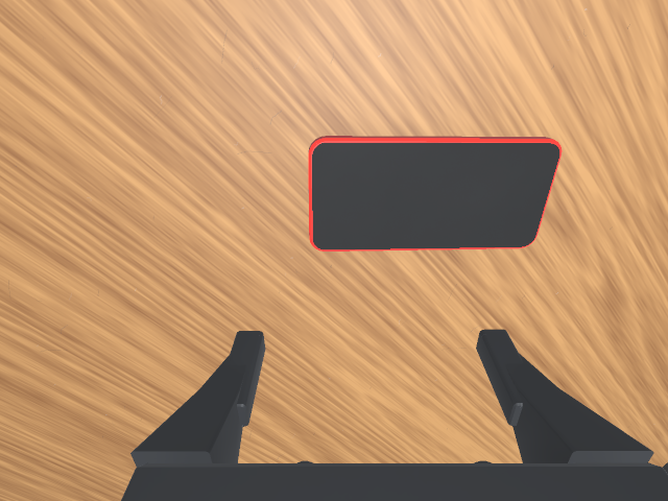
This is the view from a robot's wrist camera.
**Question:** What depth would a depth sensor at the camera report for the phone seen at 428,191? I need it in cm.
**Answer:** 23.1

**Question:** depth from camera for the spot at pixel 228,147
I need it in cm.
**Answer:** 22.0

**Question:** If I drew a straight line from the spot at pixel 468,333 to the phone seen at 428,191, how long would it be? I need it in cm.
**Answer:** 12.7

**Question:** Which one's further back, the spot at pixel 7,40 or the spot at pixel 468,333?
**Answer:** spot at pixel 468,333

**Question:** What distance separates the spot at pixel 422,194 from the camera? I need it in cm.
**Answer:** 23.2

**Question:** Which is the more faraway one, the spot at pixel 663,183 or the spot at pixel 288,381?
**Answer:** spot at pixel 288,381

